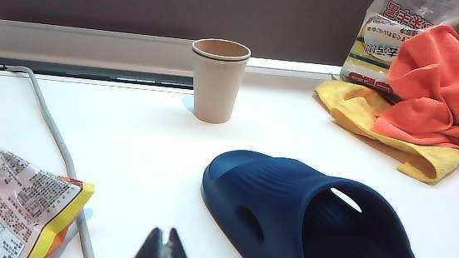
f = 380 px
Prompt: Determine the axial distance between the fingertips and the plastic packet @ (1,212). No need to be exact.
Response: 11 cm

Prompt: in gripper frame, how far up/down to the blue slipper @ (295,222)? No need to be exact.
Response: 13 cm down

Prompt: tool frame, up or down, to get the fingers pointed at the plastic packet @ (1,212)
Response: down

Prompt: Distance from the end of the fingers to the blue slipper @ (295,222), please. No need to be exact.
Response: 19 cm

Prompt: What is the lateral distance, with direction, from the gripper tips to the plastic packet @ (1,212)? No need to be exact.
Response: 12 cm to the left

